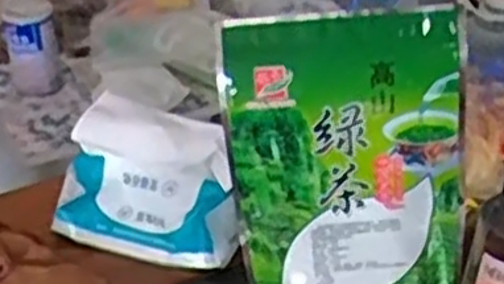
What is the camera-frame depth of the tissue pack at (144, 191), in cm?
77.1
